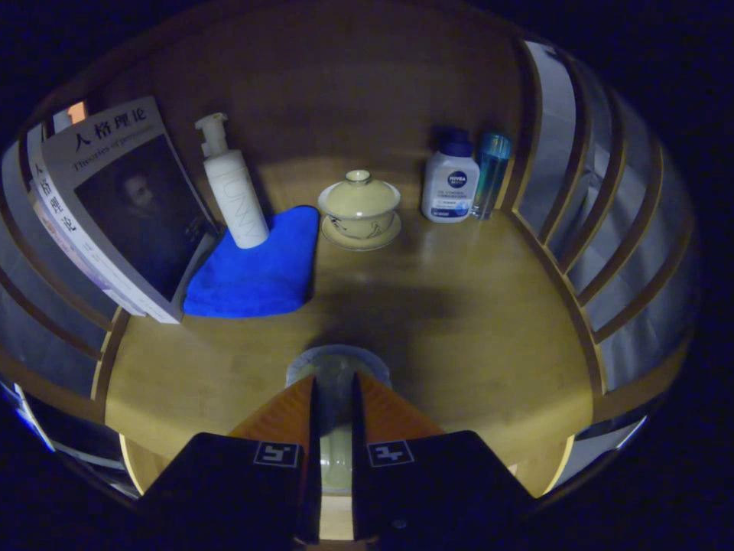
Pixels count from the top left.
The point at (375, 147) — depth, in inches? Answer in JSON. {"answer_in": 8.9}
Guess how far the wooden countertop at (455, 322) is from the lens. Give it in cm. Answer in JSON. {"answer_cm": 19.6}
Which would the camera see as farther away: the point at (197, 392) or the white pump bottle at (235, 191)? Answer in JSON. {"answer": "white pump bottle at (235, 191)"}
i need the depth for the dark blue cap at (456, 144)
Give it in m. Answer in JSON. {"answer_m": 0.195}
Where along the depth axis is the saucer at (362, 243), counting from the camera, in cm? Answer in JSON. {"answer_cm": 24.7}
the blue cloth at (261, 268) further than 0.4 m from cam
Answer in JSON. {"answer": false}
